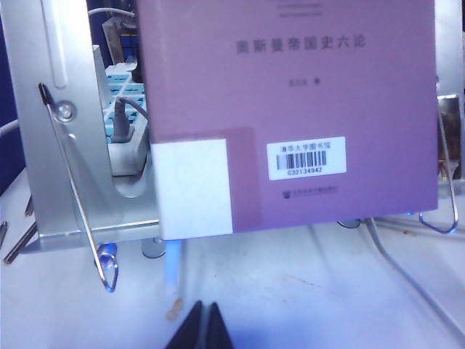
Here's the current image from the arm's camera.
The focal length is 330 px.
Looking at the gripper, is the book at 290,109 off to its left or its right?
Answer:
right
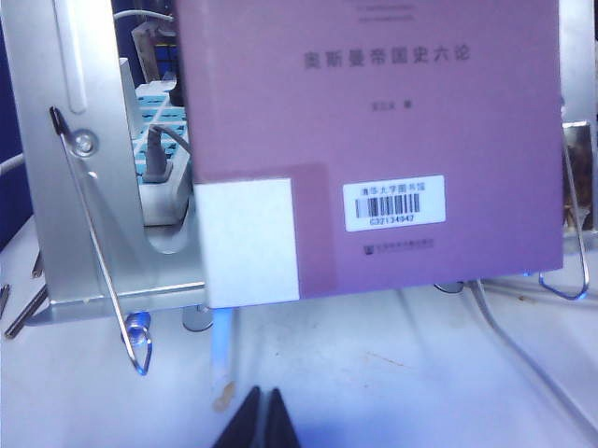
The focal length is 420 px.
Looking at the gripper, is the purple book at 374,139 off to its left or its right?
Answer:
right
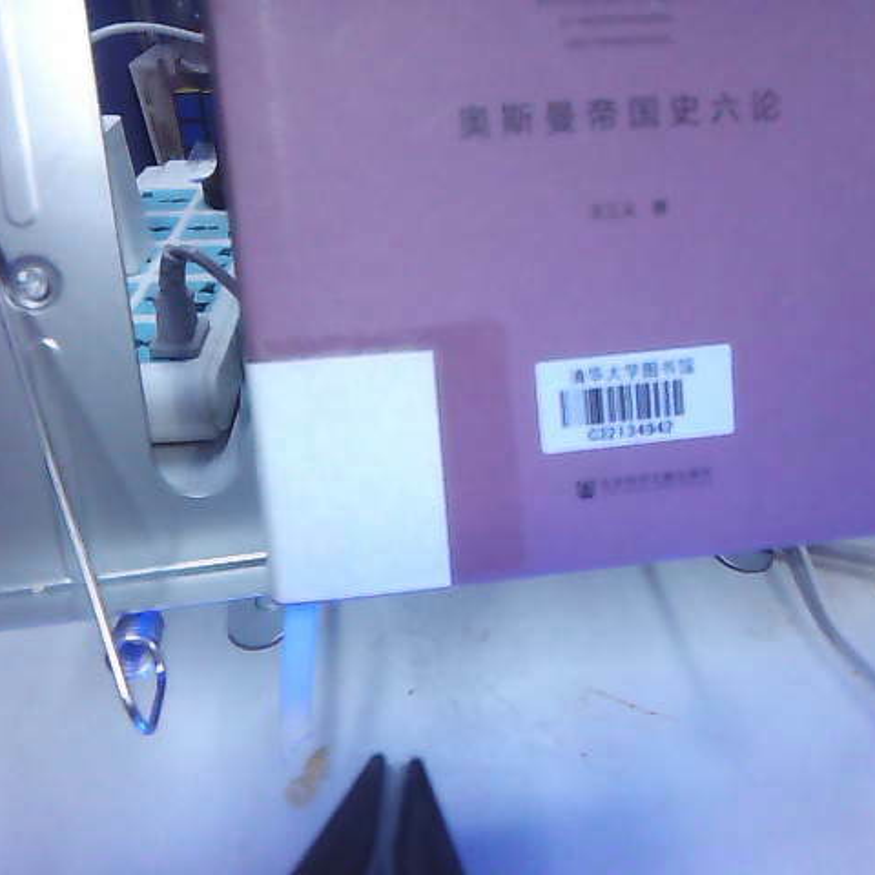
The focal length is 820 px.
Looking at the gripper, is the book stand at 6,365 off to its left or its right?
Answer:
left
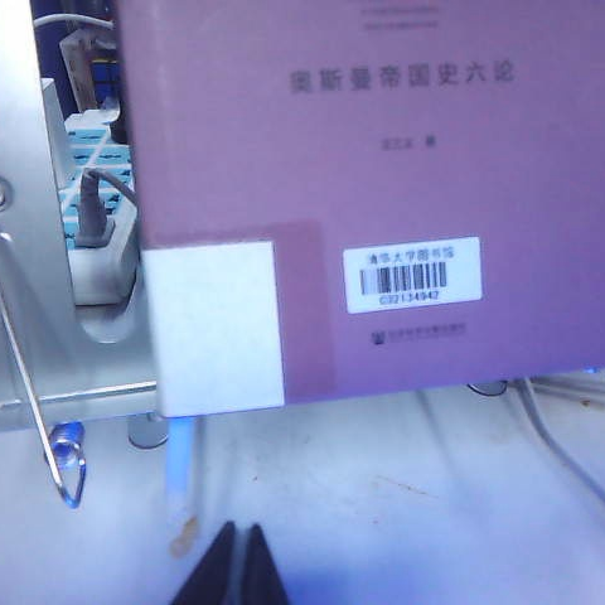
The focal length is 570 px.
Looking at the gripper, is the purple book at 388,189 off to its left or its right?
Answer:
right
